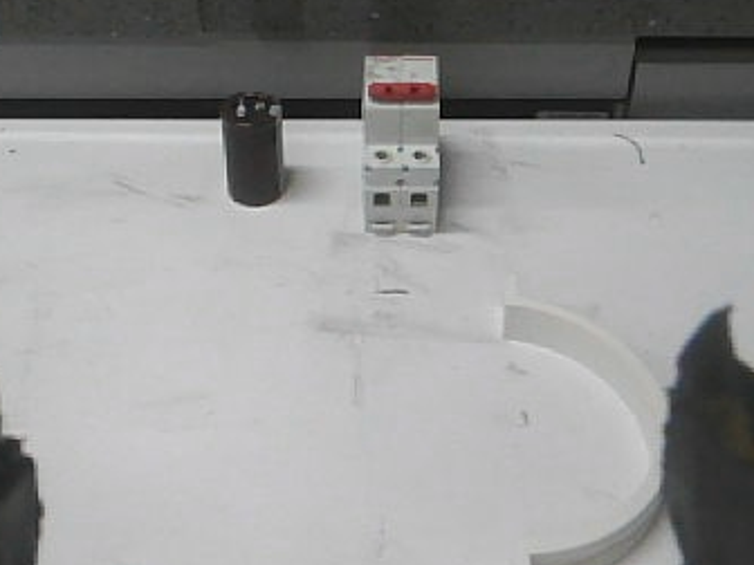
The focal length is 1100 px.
> The breaker at column 402, row 84 is on the left or the right of the end effector?
Right.
> If the gripper moves 0.18 meters in the direction it points, is it still short of the breaker at column 402, row 84, or not? Yes or no?
Yes.
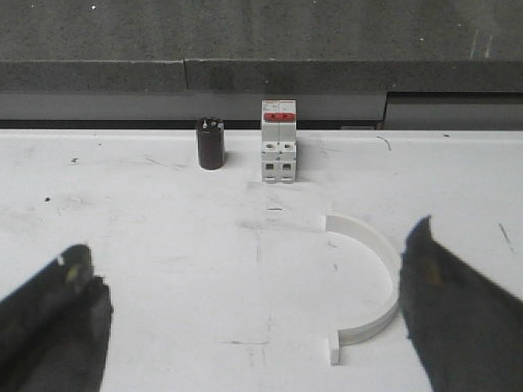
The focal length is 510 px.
> The breaker at column 279, row 113 is on the left or the right of the end effector?
Right.
> If the gripper moves 0.2 meters in the direction it points, is it still short of the breaker at column 279, row 113, or not? Yes or no?
Yes.
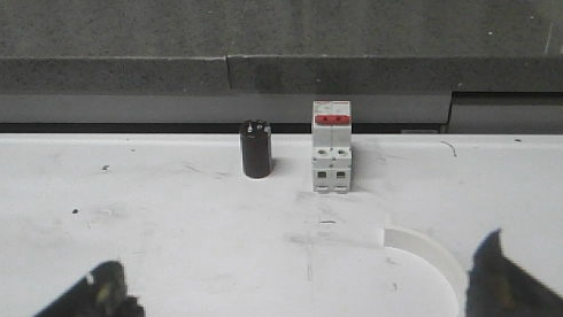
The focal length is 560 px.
> The breaker at column 332, row 115 is on the left or the right of the end effector?
Right.
> If the gripper moves 0.5 meters in the direction it points, is it still short of the breaker at column 332, row 115, or not? Yes or no?
No.
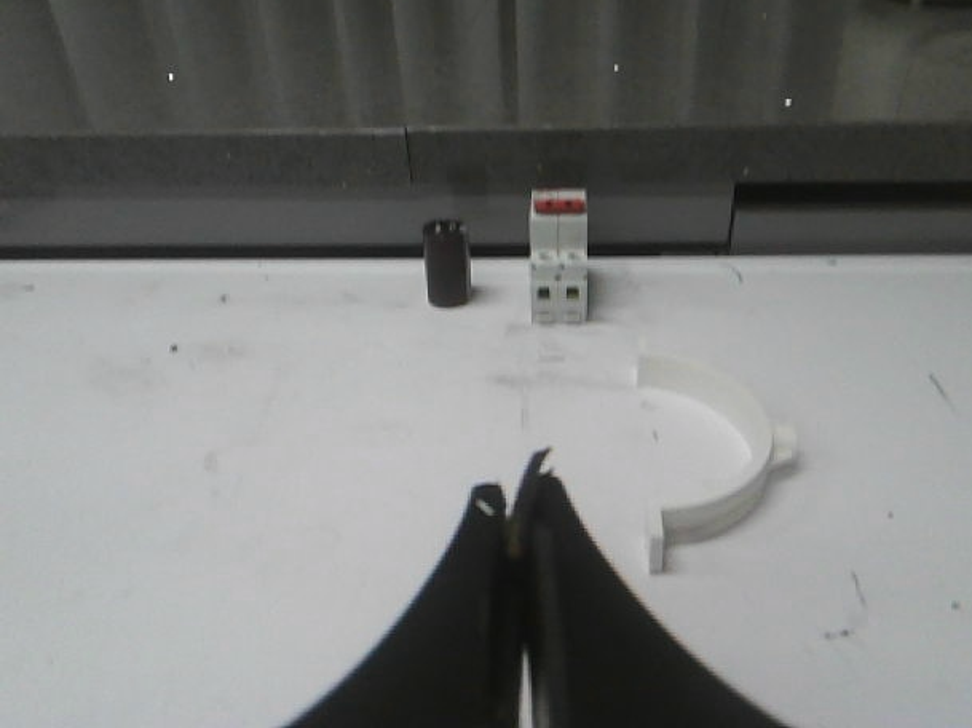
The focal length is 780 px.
> The breaker at column 559, row 213 is on the left or the right of the end effector?
Right.
> If the gripper moves 0.5 meters in the direction it points, is it still short of the breaker at column 559, row 213, or not? Yes or no?
No.
